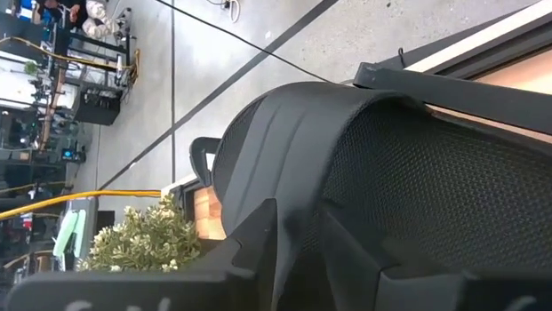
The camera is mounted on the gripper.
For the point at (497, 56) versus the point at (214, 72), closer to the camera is the point at (497, 56).
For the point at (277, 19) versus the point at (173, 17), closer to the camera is the point at (277, 19).
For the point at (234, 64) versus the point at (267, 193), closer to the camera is the point at (267, 193).
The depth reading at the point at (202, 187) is 0.60 m.
